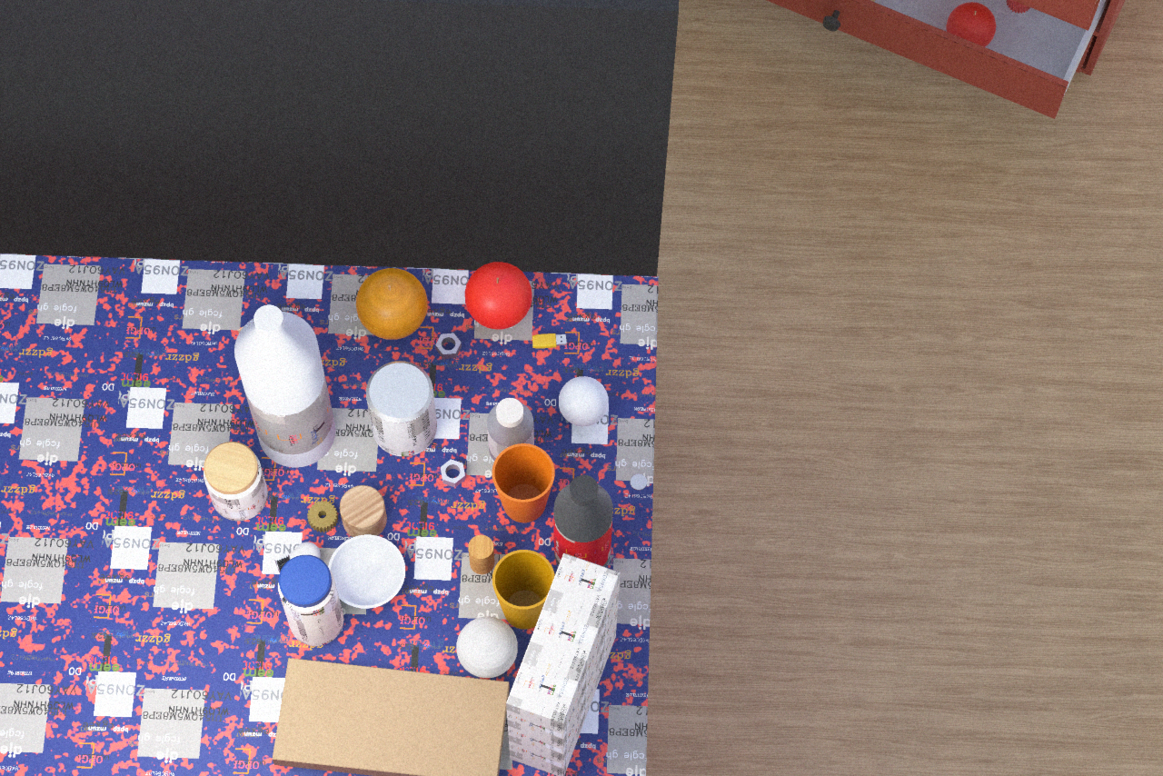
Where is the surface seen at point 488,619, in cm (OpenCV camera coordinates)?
(-10.1, 25.0, 276.5)

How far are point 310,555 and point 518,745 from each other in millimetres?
297

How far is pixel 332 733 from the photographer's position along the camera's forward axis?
2.745m

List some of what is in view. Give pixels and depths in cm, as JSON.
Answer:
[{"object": "box", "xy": [389, 721], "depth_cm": 275.0}, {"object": "ball", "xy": [487, 647], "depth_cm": 274.2}]

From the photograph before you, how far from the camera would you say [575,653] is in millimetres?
2580

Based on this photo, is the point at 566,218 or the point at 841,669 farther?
the point at 841,669

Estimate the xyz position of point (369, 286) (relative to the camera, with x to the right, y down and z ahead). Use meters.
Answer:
(-0.241, -0.115, 2.904)

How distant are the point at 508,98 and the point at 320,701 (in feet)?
2.581

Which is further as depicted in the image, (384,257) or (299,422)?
(384,257)

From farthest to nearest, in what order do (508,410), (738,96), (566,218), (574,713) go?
(738,96) → (566,218) → (508,410) → (574,713)

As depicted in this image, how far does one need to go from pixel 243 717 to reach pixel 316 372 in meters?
0.391

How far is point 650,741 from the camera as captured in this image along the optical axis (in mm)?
3590

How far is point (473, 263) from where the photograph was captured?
3515 millimetres

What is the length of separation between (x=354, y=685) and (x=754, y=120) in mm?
1512

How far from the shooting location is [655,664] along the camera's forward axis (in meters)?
3.635

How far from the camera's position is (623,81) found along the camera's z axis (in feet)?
9.970

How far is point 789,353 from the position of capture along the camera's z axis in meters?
3.825

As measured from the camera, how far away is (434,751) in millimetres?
2738
